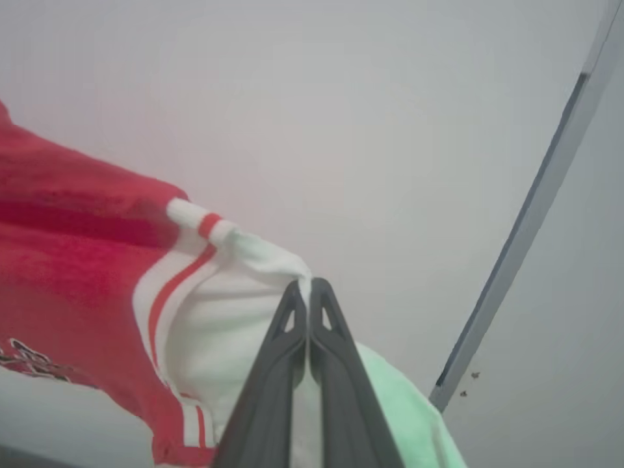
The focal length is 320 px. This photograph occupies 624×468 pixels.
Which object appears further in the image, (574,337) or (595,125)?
(574,337)

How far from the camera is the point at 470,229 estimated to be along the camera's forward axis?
32.8 centimetres

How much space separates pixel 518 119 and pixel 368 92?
0.14 m

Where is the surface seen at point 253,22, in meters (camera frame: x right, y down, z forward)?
(-0.048, -0.173, 0.257)

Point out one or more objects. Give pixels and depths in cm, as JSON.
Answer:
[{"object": "grey strip", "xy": [529, 214], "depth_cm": 32.3}]

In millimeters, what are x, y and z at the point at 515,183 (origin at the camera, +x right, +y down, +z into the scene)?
(195, -48, 311)

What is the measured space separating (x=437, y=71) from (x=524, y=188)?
0.14 metres

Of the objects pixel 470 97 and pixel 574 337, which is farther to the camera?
pixel 574 337

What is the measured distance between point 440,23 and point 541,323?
13.45 inches

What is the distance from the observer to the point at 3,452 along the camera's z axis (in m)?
0.43

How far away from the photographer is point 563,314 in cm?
37.1

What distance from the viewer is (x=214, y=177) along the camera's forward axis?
30.3cm

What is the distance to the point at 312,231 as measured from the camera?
12.76 inches

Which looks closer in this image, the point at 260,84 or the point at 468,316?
the point at 260,84

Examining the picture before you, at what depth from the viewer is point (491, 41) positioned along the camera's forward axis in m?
0.27

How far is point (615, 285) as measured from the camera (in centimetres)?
35.5

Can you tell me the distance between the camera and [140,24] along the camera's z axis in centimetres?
25.3

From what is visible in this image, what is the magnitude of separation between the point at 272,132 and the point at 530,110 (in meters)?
0.23
